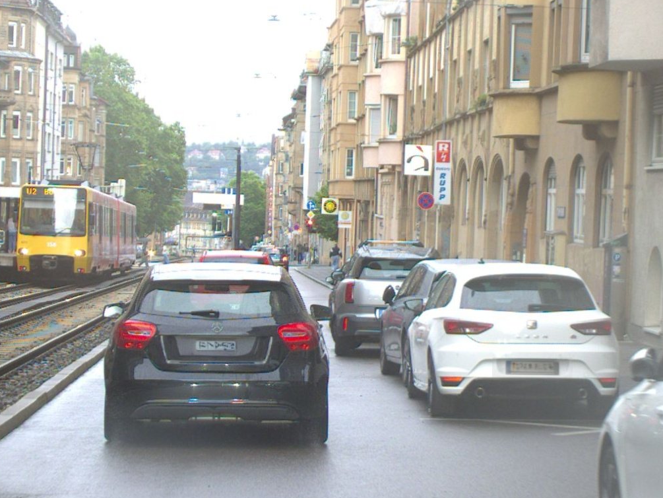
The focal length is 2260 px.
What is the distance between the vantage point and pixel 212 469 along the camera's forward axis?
54.0ft

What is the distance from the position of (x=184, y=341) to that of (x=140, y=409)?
0.60 metres

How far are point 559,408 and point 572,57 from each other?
87.7 ft

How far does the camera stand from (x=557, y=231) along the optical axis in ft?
162

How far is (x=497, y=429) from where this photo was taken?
2043 cm

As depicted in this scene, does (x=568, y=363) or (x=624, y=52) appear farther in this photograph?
(x=624, y=52)

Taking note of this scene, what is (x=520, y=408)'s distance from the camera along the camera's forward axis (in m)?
22.2

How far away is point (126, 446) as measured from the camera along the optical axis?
17118mm

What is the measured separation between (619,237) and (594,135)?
3599mm

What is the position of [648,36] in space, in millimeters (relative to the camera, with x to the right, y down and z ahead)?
(4669, -3109, 33616)

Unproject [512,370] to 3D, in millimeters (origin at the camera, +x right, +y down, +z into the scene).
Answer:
(1639, 1091, 20509)

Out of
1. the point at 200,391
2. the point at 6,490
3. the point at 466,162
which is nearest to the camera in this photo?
the point at 6,490

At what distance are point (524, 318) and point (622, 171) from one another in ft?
69.6

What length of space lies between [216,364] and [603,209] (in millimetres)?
27829

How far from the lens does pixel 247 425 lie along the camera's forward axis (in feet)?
55.8

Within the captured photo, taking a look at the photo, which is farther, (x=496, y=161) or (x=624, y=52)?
(x=496, y=161)

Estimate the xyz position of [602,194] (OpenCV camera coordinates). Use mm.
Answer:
(5265, -1050, 44188)

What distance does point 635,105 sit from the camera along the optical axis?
39.1 meters

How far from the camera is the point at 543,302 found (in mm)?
20556

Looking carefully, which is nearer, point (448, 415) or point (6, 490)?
point (6, 490)

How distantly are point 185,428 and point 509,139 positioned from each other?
4268 cm

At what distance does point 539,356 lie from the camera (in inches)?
806

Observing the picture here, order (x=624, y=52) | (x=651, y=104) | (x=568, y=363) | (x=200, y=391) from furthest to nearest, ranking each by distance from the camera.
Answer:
(x=651, y=104) → (x=624, y=52) → (x=568, y=363) → (x=200, y=391)
